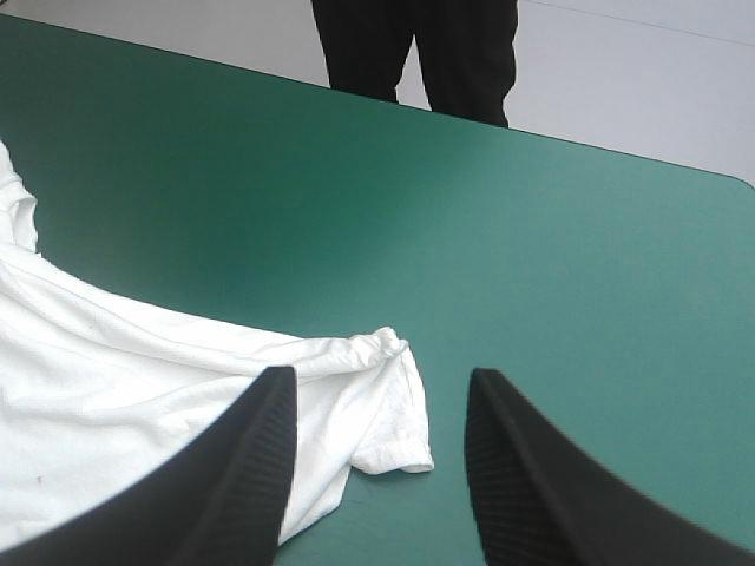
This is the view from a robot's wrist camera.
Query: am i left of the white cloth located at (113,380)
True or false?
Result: false
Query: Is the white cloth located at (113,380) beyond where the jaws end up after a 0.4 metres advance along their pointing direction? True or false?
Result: false
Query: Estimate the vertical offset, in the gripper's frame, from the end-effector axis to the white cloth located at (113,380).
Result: down 0.190 metres
